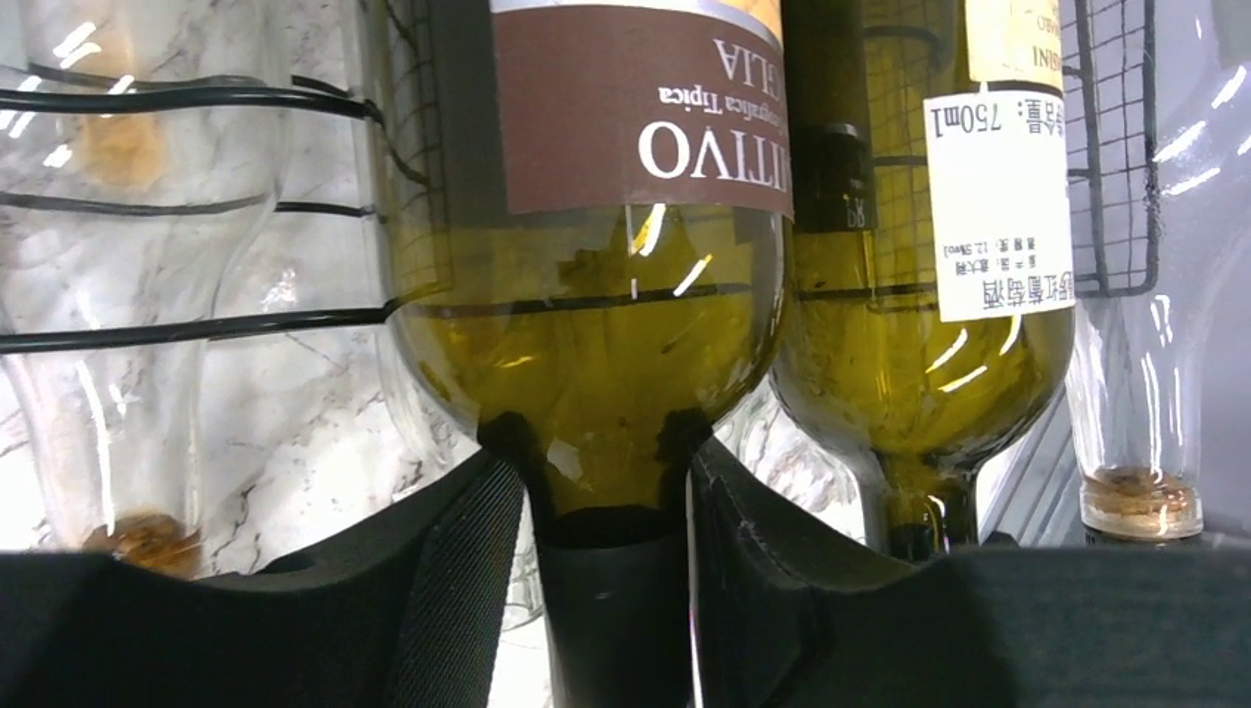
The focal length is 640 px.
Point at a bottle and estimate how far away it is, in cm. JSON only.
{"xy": [580, 151], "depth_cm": 8.6}
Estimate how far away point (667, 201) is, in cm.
9.0
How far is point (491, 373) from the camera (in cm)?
9.9
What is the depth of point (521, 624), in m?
0.27
